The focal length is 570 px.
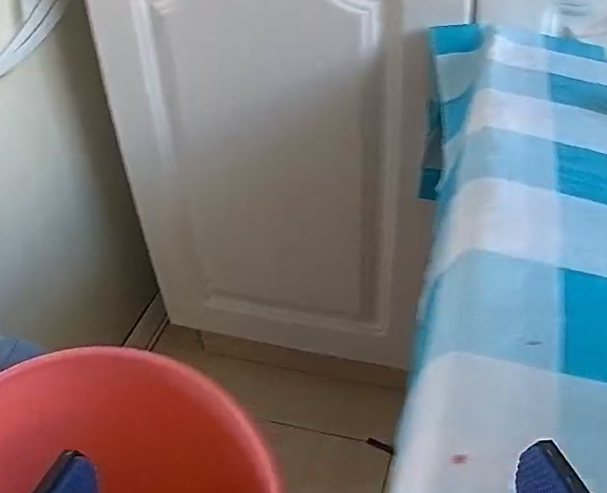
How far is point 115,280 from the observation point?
2.818ft

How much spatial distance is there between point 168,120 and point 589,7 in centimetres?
45.6

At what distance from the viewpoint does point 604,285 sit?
205 millimetres

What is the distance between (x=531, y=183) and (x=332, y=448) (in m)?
0.626

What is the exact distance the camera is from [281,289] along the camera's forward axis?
752mm

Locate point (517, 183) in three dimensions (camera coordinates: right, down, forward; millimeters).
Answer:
(103, -32, 260)

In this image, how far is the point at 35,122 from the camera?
634 mm

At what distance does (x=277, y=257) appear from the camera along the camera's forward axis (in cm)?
71.3

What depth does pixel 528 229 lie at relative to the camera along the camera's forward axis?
0.233m

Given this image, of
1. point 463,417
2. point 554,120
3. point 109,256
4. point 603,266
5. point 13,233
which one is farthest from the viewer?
point 109,256

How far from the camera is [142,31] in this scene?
56.2 cm

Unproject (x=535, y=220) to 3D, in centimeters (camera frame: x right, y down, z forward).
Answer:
(10.3, -1.3, 23.8)

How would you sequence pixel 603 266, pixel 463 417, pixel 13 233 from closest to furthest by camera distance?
pixel 463 417
pixel 603 266
pixel 13 233

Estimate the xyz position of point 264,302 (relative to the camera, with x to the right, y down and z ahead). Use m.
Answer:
(-0.053, 0.077, 0.777)

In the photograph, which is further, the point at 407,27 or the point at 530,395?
the point at 407,27

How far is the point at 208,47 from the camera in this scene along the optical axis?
0.555m

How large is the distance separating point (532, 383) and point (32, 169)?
2.112ft

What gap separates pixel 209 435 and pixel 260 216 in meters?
0.404

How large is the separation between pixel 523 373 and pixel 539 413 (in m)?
0.016

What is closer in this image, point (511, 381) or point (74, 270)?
point (511, 381)

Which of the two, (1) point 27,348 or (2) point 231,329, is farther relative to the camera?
(2) point 231,329

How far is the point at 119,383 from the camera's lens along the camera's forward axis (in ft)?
0.996

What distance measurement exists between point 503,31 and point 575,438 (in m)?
0.382
